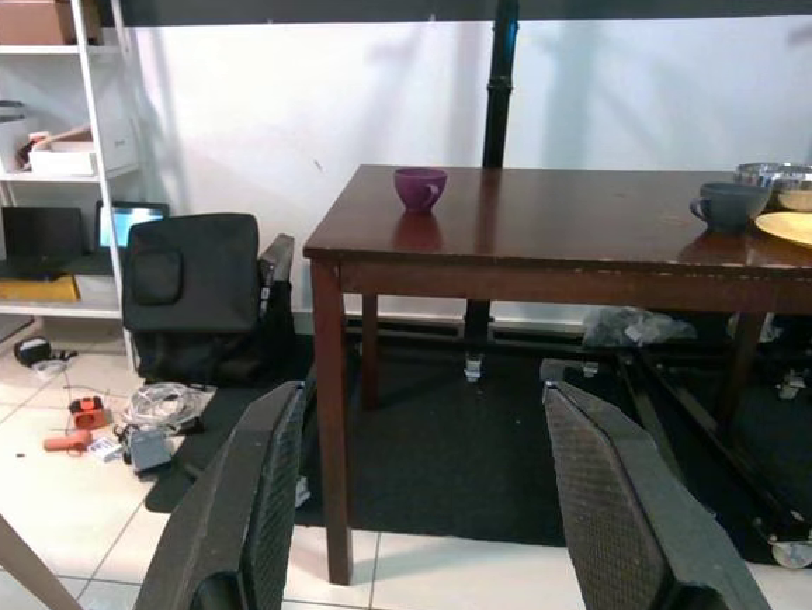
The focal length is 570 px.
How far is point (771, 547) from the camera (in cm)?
103.4
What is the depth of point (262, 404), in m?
0.099
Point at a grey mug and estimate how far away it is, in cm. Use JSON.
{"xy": [724, 207], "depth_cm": 78.7}
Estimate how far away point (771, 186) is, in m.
0.855
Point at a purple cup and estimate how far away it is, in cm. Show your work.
Position in the image: (419, 187)
Endpoints: (396, 190), (443, 190)
Span in the image = 443 − 396 = 47 px
True span ≈ 7.4 cm
Depth = focal length × true span / span in the image = 570 × 7.4 / 47 = 89.7 cm
